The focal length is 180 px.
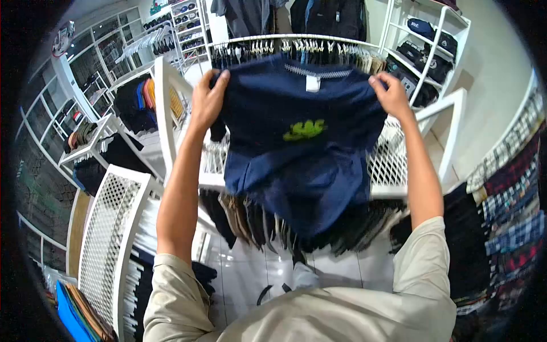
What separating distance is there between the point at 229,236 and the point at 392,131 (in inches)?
36.67

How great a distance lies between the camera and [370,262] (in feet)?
4.197

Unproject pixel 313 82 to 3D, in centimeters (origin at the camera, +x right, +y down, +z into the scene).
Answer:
(6.8, -20.0, 36.0)

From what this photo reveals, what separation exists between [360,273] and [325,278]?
323 millimetres

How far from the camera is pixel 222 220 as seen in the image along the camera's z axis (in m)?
0.743

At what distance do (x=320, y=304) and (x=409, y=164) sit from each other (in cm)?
36.6

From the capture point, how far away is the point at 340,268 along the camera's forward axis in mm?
1274

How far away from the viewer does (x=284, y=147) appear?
50.7cm

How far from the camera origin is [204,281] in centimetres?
108.1

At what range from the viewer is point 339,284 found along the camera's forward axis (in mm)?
1218

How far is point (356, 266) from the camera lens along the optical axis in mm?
1268

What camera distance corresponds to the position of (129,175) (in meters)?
0.578

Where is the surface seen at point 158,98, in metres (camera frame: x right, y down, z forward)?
(-0.372, -0.212, 0.391)

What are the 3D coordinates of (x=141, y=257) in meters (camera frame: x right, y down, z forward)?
(-0.635, 0.390, 0.512)

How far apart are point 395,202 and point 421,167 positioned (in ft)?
1.293

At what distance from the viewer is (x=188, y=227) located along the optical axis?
0.941 feet

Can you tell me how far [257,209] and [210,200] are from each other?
216 mm
